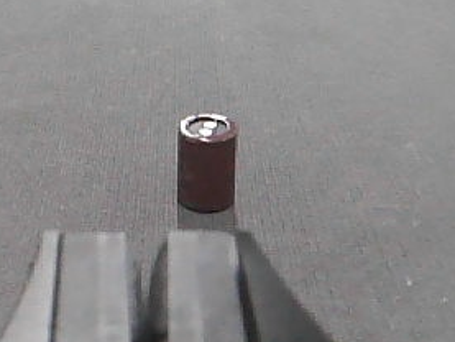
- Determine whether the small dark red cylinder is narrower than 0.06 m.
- Yep
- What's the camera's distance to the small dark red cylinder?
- About 0.389 m
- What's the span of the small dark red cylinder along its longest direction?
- About 0.049 m
